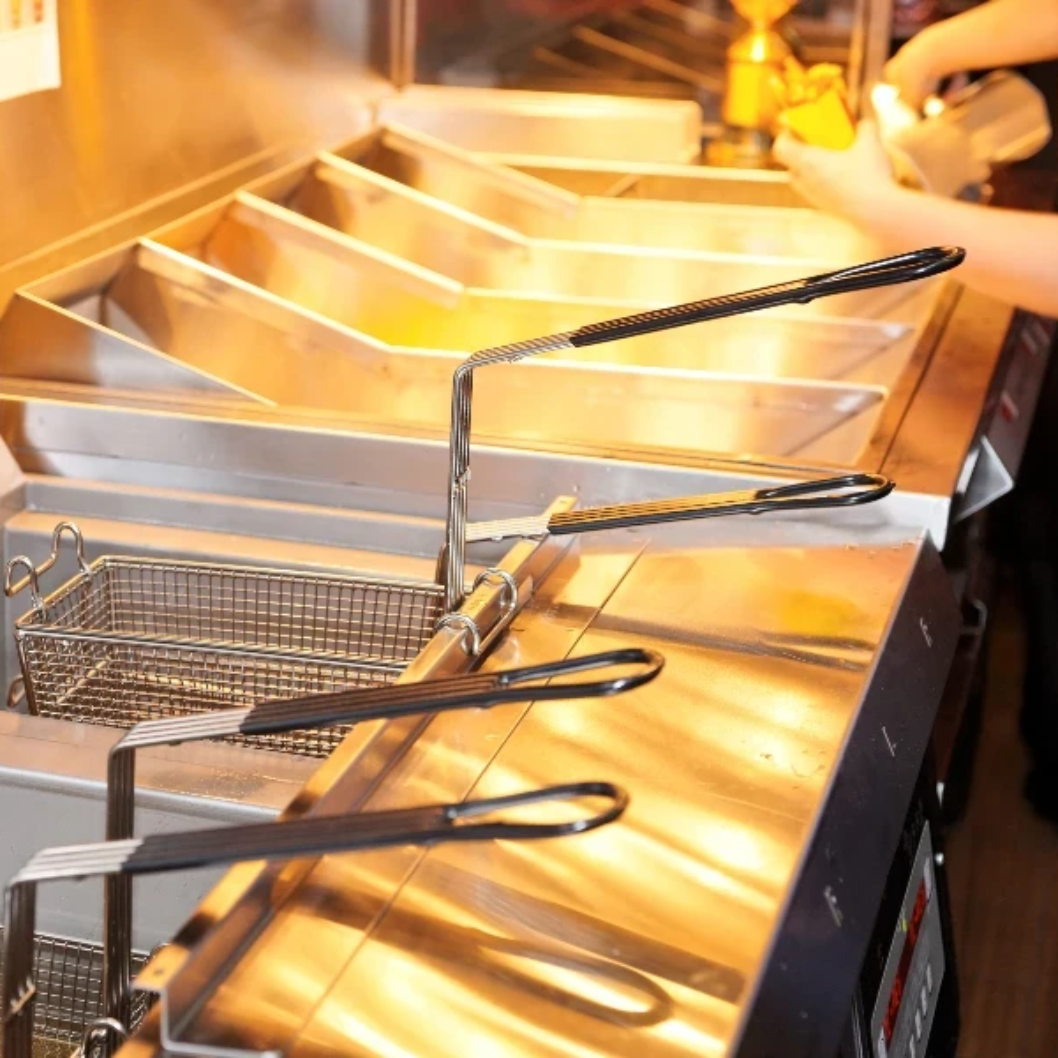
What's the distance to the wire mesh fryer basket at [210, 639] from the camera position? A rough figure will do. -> ~195 cm
